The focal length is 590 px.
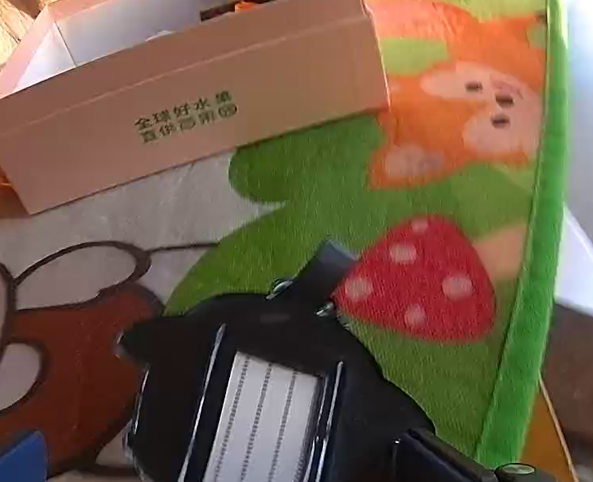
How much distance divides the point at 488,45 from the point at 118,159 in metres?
0.221

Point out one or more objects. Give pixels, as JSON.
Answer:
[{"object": "black luggage tag", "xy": [258, 441]}]

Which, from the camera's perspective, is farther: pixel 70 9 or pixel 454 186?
pixel 70 9

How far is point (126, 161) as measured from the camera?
0.288 m

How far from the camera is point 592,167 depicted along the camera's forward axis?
105.6 cm

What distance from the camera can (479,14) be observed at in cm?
36.5

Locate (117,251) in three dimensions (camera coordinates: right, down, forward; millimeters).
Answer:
(-80, 4, 258)

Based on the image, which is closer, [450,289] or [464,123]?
[450,289]

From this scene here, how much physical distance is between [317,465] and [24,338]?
0.162m

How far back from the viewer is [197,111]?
0.278m

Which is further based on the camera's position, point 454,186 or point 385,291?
point 454,186

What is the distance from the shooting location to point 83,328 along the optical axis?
0.738ft

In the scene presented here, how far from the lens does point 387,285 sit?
0.681 feet

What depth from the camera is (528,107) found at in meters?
0.272

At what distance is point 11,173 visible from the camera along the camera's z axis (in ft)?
0.915

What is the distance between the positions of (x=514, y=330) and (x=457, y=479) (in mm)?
93

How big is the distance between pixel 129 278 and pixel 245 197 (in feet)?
0.209

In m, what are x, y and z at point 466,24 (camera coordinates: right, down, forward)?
(0.112, -0.140, 0.355)
